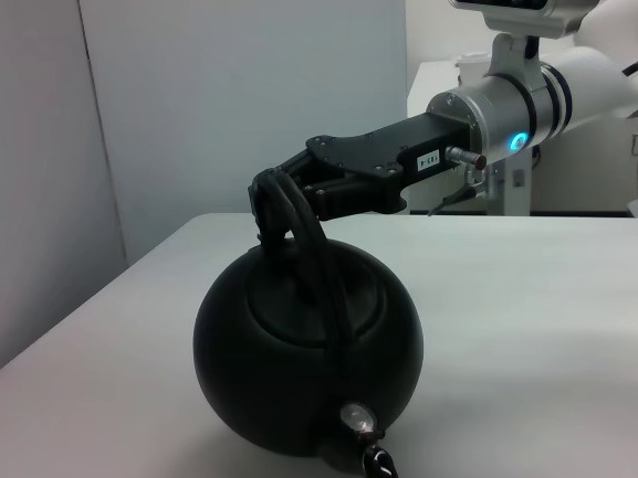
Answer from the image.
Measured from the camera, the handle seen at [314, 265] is 32.0 cm away.
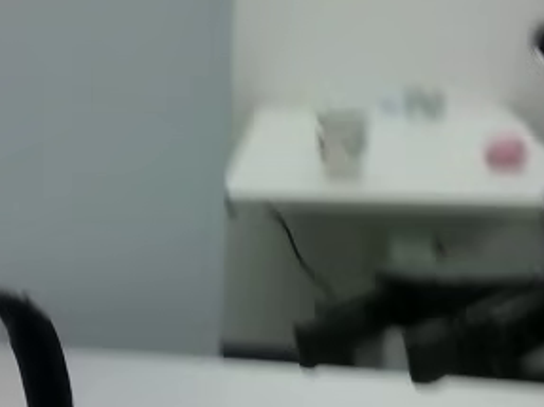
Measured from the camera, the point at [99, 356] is 80.7 cm away.
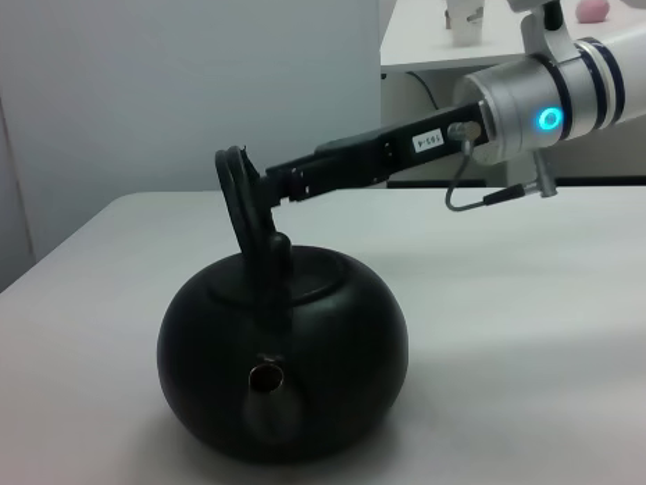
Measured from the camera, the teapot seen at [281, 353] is 40.1 cm away.
